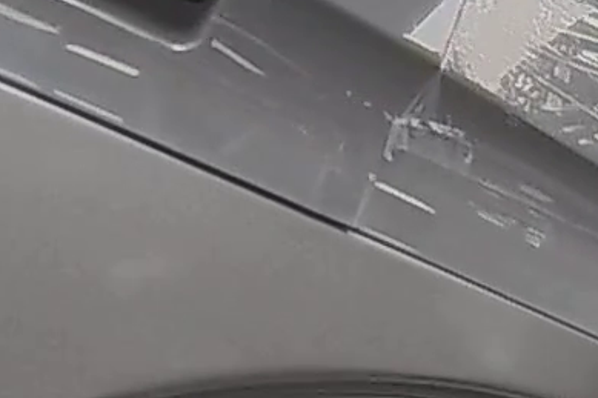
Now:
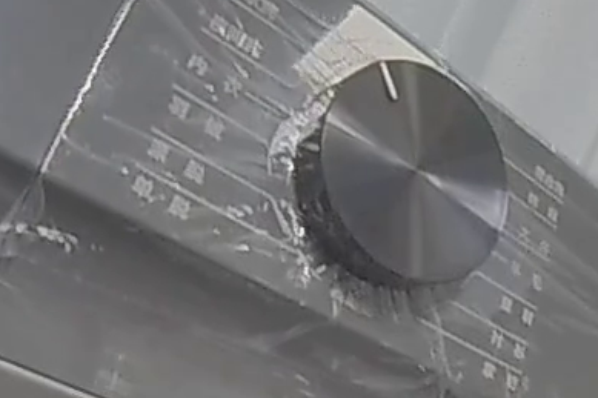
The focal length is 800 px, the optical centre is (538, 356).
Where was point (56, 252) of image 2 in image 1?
[445, 146]
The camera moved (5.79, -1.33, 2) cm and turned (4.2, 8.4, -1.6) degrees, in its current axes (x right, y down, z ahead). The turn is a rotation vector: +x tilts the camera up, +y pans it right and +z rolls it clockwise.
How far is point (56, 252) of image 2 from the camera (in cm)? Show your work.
In image 1: (445, 146)
Lens distortion: too large to triangulate
Depth by eye ≈ 15.7 cm
